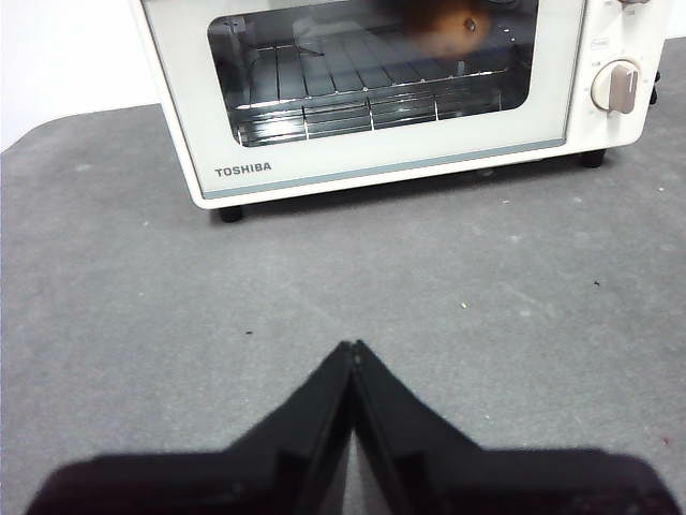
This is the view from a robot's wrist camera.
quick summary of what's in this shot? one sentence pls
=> A white toaster oven sits on a speckled grey surface, with dark gripper fingers at the bottom of the view.
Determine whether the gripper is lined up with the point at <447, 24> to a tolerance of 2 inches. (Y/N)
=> N
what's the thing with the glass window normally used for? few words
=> toasting or heating food
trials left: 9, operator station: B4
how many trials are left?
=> There are 9 trials left.
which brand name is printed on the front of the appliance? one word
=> Toshiba
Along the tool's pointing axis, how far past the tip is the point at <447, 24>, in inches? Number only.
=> 10.4
